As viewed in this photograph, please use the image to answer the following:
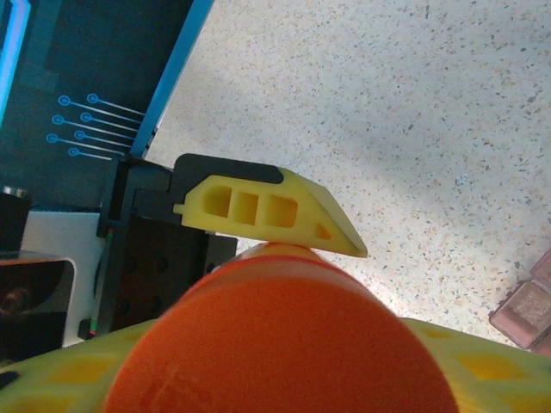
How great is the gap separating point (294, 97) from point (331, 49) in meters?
0.064

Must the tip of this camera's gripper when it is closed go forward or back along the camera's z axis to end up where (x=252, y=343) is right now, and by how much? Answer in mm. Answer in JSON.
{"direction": "back", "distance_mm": 40}

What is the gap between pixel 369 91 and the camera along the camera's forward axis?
32.4cm

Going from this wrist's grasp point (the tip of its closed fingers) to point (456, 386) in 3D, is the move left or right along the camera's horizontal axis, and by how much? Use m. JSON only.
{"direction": "right", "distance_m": 0.030}

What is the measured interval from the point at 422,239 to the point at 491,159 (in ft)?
0.260

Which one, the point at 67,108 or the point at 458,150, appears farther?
the point at 67,108

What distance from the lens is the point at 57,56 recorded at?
511mm

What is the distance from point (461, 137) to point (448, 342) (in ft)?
0.783

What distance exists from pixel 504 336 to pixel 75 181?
0.704 metres

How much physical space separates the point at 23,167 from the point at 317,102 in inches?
20.86

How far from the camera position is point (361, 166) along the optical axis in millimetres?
322

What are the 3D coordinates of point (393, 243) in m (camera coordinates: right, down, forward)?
(0.102, 0.030, 0.294)

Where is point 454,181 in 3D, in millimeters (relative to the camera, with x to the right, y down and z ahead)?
(141, -23, 267)

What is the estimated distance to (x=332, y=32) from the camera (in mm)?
360

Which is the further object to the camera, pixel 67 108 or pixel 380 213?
pixel 67 108

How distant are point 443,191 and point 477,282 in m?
0.074

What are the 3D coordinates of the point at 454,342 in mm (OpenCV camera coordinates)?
(39, 29, 74)

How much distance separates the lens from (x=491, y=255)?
24.5cm

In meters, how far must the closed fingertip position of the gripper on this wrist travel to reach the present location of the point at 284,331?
0.042

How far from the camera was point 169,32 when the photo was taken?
582 mm

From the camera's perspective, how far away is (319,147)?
35.6 centimetres

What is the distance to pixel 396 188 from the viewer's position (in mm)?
297

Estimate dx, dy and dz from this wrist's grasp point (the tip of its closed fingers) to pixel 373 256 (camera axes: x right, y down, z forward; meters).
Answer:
(0.086, 0.008, 0.212)

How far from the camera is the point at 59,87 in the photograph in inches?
21.15

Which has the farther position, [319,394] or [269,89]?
[269,89]

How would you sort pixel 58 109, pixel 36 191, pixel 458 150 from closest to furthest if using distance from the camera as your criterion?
pixel 458 150
pixel 58 109
pixel 36 191

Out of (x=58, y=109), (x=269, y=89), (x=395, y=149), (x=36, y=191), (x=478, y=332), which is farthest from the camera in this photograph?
(x=36, y=191)
